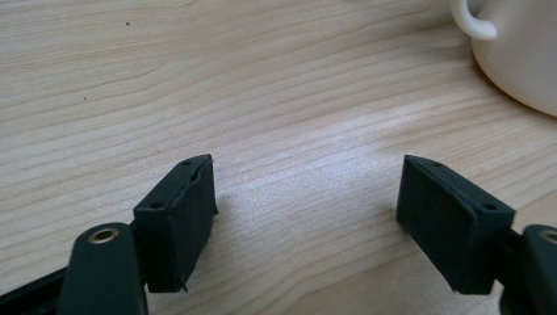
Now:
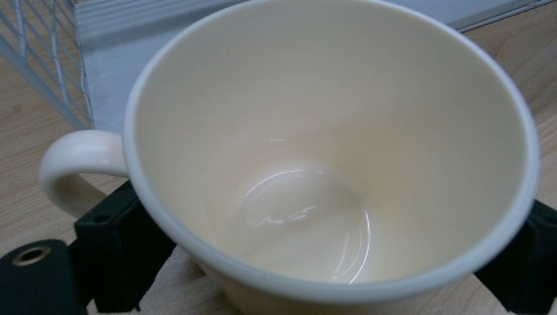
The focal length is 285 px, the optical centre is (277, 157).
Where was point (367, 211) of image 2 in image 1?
out of view
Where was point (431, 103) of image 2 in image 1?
out of view
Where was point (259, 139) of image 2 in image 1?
out of view
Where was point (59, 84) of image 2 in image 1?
out of view
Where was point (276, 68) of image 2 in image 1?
out of view
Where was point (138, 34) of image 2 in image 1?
out of view
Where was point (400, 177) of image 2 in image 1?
out of view
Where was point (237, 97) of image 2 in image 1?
out of view
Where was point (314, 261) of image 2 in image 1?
out of view
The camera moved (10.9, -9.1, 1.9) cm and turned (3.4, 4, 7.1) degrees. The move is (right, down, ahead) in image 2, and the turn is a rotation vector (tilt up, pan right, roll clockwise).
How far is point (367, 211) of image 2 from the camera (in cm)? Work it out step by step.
Same point in image 1: out of view, so can't triangulate
Depth by eye: about 12.5 cm
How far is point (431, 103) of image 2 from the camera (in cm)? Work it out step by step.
Same point in image 1: out of view, so can't triangulate
Depth by eye: about 8.9 cm
